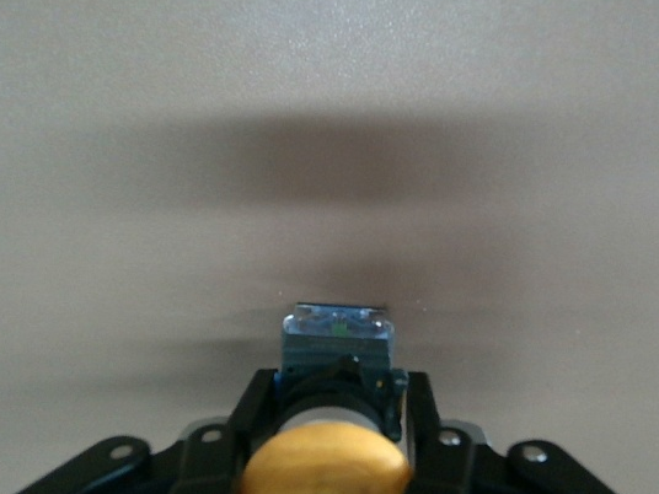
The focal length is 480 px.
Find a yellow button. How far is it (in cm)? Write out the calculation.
Position in the image: (317, 471)
Endpoints: (244, 471), (411, 471)
Size in pixels = 411 - 244 = 167 px
True size ≈ 3.7 cm
Depth = focal length × true size / size in pixels = 480 × 3.7 / 167 = 10.6 cm
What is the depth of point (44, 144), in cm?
15.6
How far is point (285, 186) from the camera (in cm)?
16.1
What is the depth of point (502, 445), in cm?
19.1
